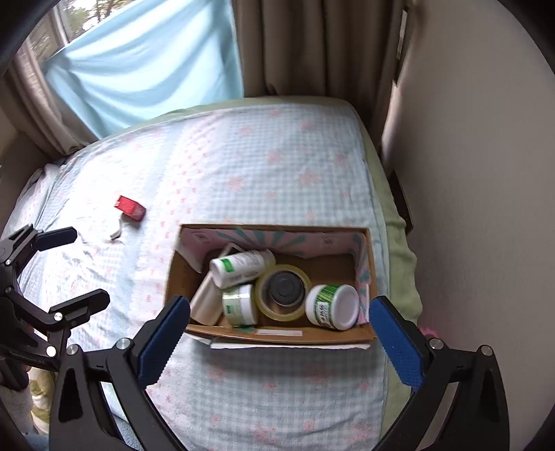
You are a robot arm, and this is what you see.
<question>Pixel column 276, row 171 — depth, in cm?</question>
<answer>49.3 cm</answer>
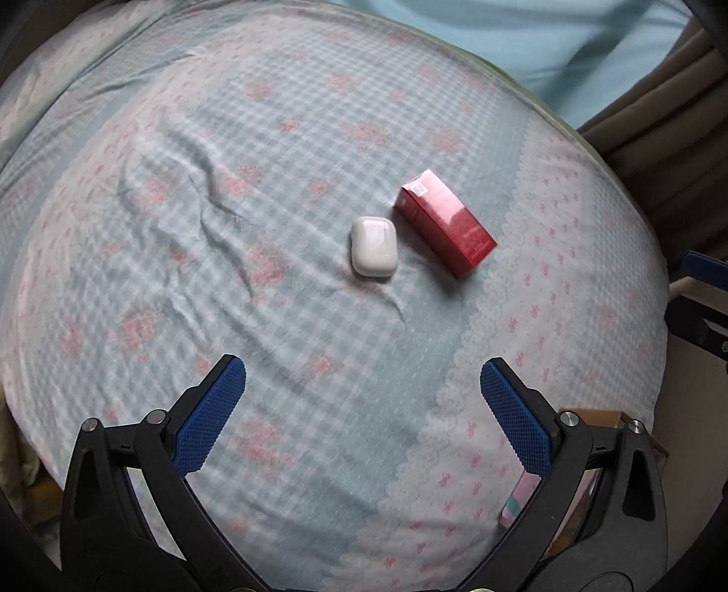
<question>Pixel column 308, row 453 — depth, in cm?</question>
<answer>20.8 cm</answer>
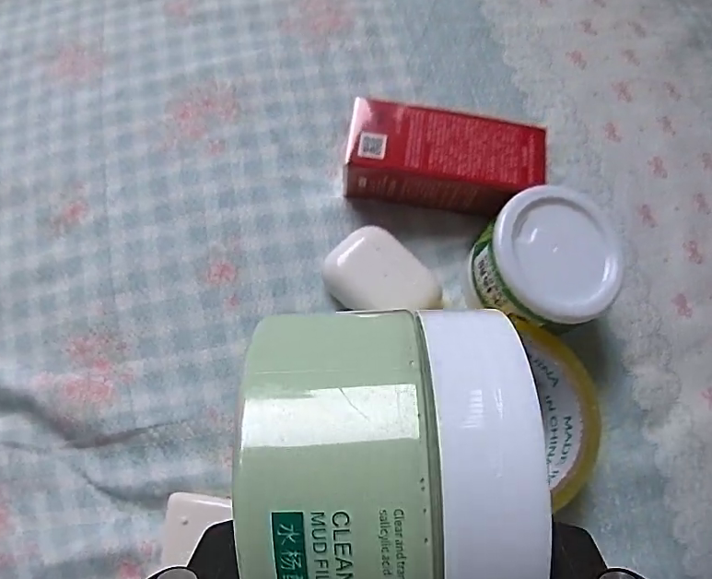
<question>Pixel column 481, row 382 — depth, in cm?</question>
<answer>8.5 cm</answer>
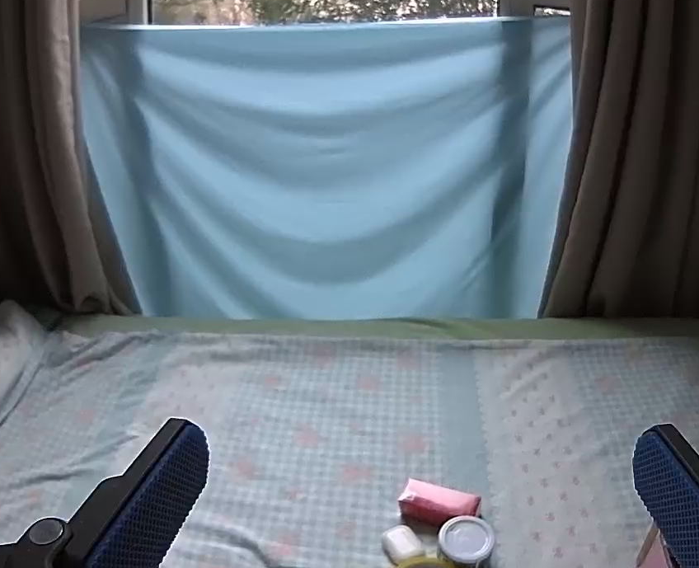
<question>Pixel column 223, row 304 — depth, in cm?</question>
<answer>136.0 cm</answer>
